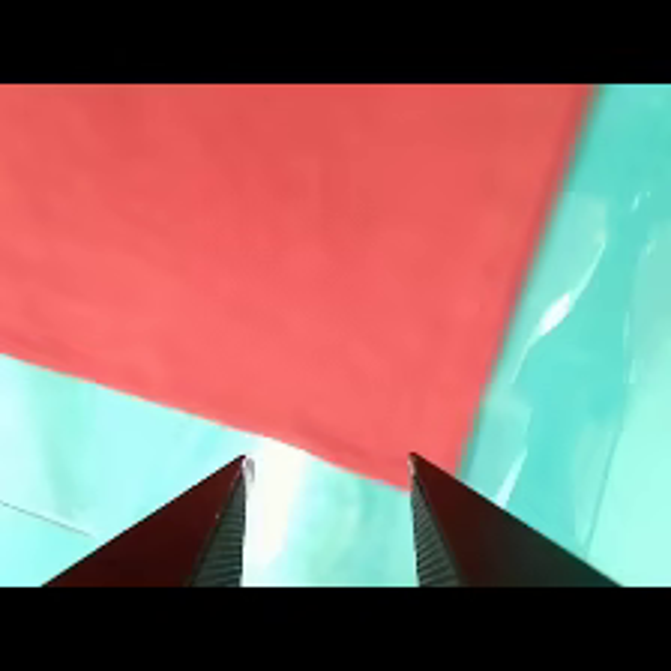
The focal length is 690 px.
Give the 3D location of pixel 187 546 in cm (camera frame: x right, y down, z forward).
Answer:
(-1.8, 3.0, 11.9)

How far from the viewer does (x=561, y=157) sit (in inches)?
9.60

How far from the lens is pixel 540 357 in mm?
284

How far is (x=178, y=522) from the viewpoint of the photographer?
5.00 inches

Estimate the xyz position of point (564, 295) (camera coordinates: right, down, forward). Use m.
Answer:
(0.107, -0.030, 0.268)

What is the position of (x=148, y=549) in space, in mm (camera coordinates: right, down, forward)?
(-24, 30, 116)

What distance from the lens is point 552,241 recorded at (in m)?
0.26

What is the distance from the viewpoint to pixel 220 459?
36.3 centimetres

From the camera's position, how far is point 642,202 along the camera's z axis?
0.798 feet

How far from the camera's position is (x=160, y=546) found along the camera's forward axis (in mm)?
117

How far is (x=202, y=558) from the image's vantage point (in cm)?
12.3

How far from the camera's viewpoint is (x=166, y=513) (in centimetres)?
13.2
